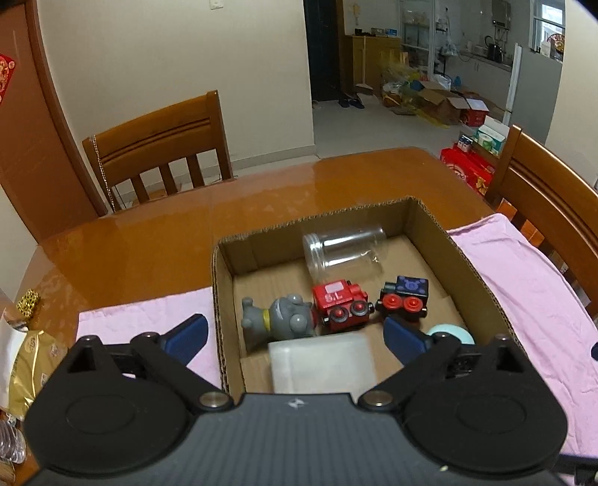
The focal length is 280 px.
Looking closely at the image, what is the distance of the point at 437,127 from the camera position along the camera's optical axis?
2483 mm

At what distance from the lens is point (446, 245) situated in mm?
277

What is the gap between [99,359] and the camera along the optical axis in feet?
0.217

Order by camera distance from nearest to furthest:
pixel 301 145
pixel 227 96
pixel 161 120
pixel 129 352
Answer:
1. pixel 129 352
2. pixel 161 120
3. pixel 227 96
4. pixel 301 145

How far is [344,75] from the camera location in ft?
10.400

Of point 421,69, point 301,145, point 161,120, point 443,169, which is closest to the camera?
point 443,169

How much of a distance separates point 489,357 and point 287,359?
165mm

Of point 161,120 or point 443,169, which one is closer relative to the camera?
point 443,169

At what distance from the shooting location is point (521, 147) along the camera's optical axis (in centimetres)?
38.5

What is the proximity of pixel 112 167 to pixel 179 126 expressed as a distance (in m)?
0.212

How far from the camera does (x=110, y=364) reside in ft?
0.217

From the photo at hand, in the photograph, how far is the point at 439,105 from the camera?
2.353m

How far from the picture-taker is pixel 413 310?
245 millimetres

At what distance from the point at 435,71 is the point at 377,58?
0.978 metres

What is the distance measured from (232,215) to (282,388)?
31.3 centimetres

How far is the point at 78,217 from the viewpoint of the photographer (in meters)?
1.491

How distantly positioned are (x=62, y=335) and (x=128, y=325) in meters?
0.137

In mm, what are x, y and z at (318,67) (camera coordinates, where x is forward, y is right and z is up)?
(3105, 299, 2431)

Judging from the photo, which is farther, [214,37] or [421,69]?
[421,69]

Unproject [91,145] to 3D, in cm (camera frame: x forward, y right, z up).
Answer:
(53.8, -52.7, 27.5)

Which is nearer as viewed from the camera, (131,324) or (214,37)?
(131,324)

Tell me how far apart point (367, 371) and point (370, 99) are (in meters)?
3.645

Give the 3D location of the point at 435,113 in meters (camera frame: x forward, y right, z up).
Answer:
(2.490, 1.519, 1.499)
